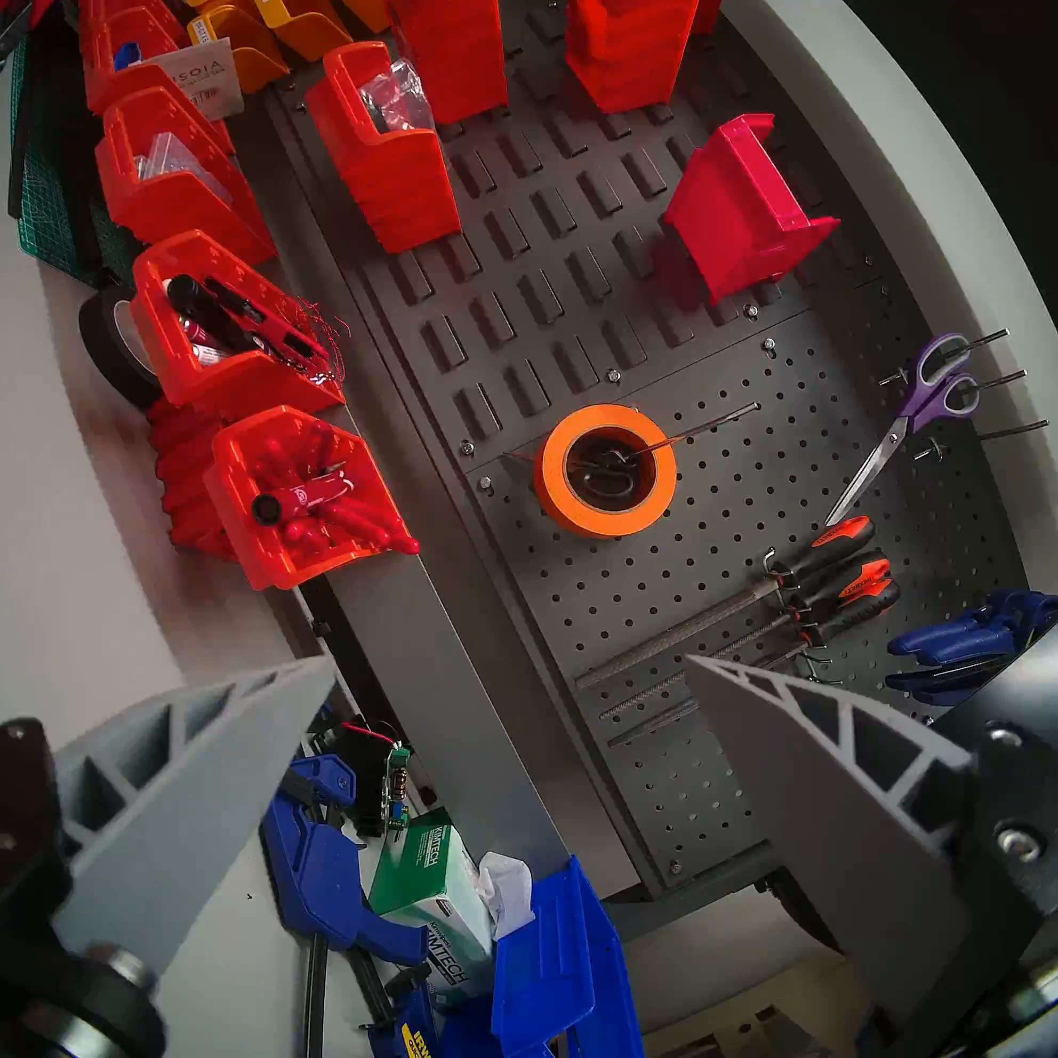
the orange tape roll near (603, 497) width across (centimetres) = 12.4
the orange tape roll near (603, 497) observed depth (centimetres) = 44.0
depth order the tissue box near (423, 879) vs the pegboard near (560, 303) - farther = pegboard
